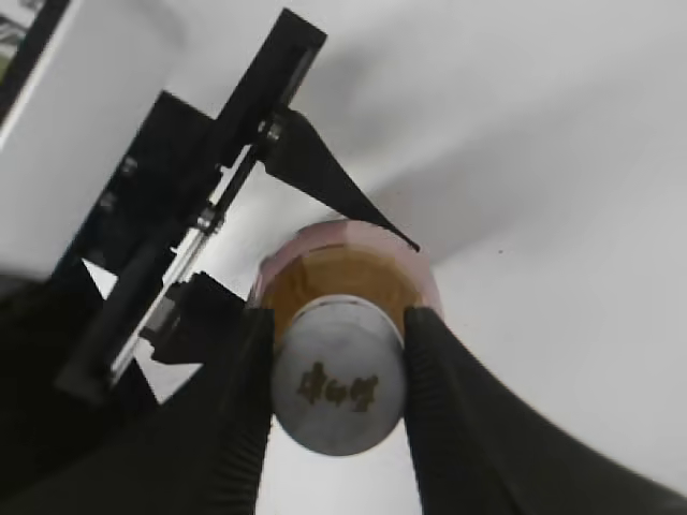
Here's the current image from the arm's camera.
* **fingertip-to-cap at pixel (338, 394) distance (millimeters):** 13
